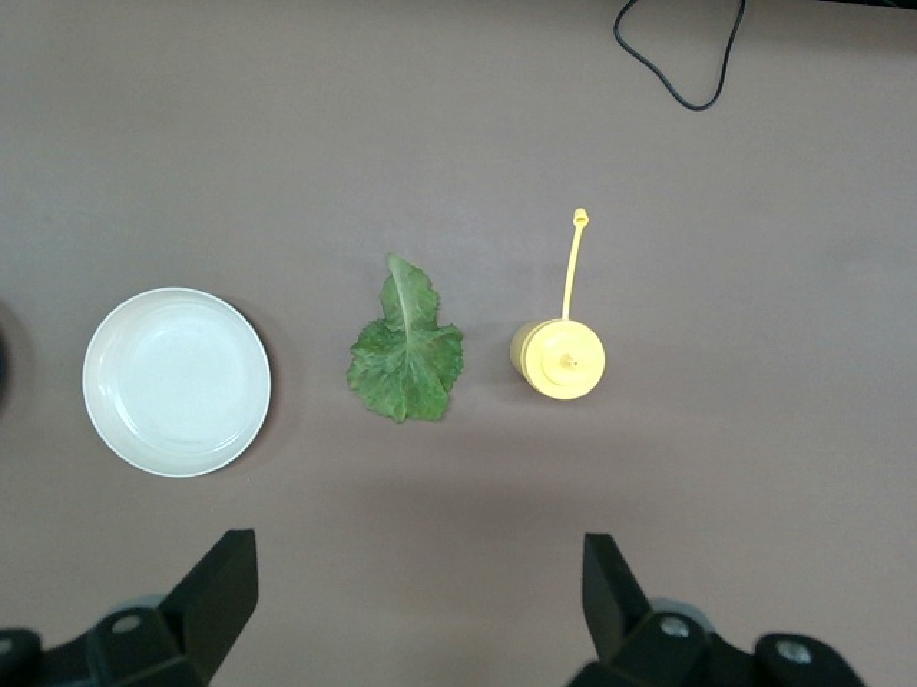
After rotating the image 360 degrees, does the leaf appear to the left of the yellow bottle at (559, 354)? yes
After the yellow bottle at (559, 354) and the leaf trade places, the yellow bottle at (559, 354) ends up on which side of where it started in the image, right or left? left
